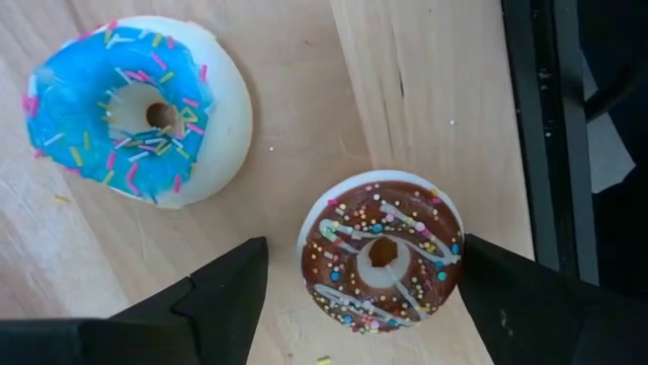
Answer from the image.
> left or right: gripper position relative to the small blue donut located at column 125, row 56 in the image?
right
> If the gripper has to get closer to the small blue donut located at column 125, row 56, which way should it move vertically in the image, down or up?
up
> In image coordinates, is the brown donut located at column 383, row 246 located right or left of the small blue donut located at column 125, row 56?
right
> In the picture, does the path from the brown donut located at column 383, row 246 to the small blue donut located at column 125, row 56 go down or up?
up
